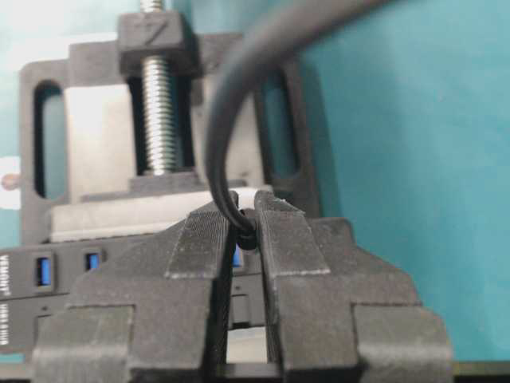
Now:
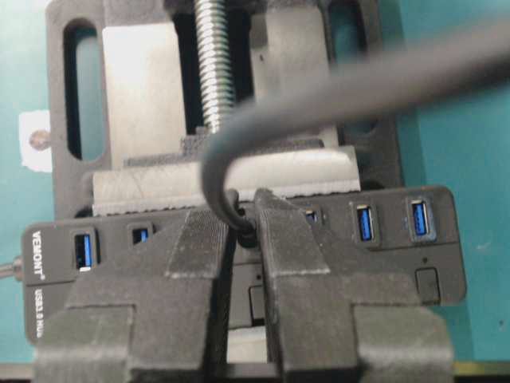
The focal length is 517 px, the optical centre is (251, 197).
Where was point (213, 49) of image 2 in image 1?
[159, 106]
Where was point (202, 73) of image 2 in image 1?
[148, 125]
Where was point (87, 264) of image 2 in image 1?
[45, 283]
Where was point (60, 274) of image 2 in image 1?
[21, 291]
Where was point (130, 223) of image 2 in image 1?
[83, 249]
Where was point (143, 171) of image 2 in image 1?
[97, 205]
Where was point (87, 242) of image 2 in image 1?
[46, 264]
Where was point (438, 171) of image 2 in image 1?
[351, 208]
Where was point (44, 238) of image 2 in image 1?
[11, 260]
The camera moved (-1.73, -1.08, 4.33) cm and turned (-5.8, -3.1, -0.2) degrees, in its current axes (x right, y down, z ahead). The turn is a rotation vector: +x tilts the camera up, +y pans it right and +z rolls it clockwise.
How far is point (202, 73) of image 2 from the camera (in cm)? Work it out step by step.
Same point in image 1: (148, 125)
Lens distortion: small
With the camera's turn undone = (148, 125) rotated by (5.8, 3.1, 0.2) degrees = (175, 71)
Shift in x = 175 − 202 = -27 px
Pixels from centre = 175 − 251 = -76 px
Depth = (focal length × move right − pixels from centre × move ahead) / shift = (517 × (-1.73) − (-76) × 4.33) / (-27) = (-894.41 − (-329.08)) / (-27) = -565.33 / (-27) = 20.9 cm
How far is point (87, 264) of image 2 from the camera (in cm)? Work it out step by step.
Same point in image 1: (45, 283)
Lens distortion: small
With the camera's turn undone = (45, 283) rotated by (5.8, 3.1, 0.2) degrees = (79, 228)
Shift in y = 228 − 264 = -36 px
Pixels from centre = 228 − 197 = 31 px
Depth = (focal length × move down − pixels from centre × move ahead) / shift = (517 × (-1.08) − 31 × 4.33) / (-36) = (-558.36 − 134.23) / (-36) = -692.59 / (-36) = 19.2 cm
